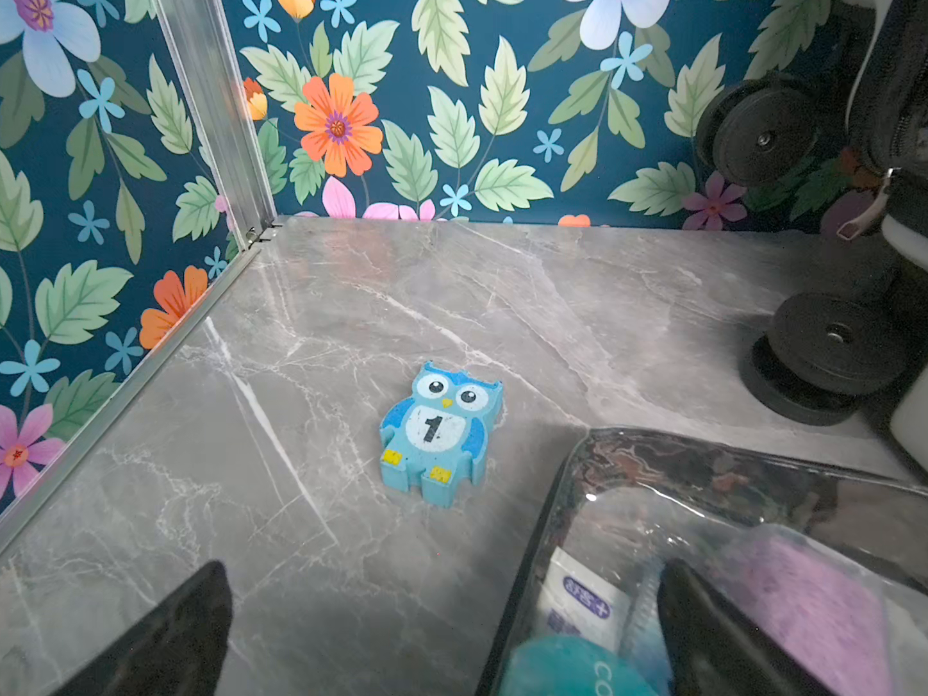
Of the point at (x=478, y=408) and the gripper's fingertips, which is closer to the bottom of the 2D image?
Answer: The gripper's fingertips are nearer the bottom of the 2D image than the point at (x=478, y=408).
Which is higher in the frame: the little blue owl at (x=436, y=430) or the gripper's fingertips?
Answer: The little blue owl at (x=436, y=430) is higher in the frame.
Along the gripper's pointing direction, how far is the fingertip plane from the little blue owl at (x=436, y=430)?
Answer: 12.1 centimetres from the fingertips.
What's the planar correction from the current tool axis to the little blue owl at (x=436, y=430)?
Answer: Go 0.7 centimetres left and 5.3 centimetres down.
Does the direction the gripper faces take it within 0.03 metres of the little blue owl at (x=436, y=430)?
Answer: No
